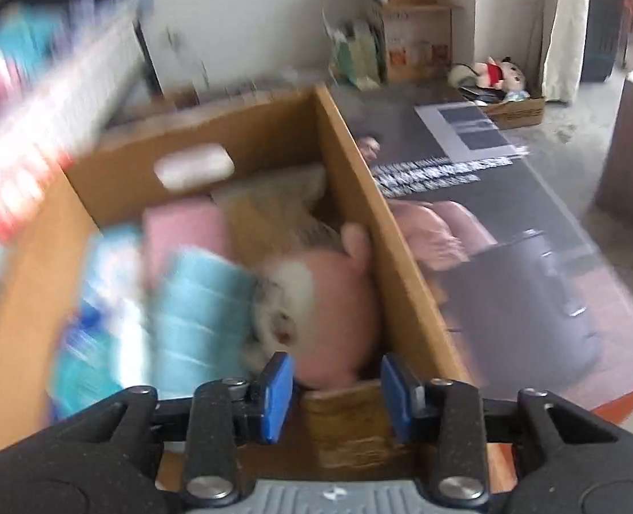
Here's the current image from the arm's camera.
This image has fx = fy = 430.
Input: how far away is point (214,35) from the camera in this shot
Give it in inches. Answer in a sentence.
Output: Point (214,35) has a depth from the camera of 71.0 inches.
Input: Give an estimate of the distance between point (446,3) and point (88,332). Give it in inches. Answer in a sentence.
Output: From point (446,3) to point (88,332) it is 66.5 inches.
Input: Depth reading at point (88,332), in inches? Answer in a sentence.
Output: From the viewpoint of this photo, point (88,332) is 11.9 inches away.
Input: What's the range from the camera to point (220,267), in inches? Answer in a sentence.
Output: From where the picture was taken, point (220,267) is about 13.3 inches away.
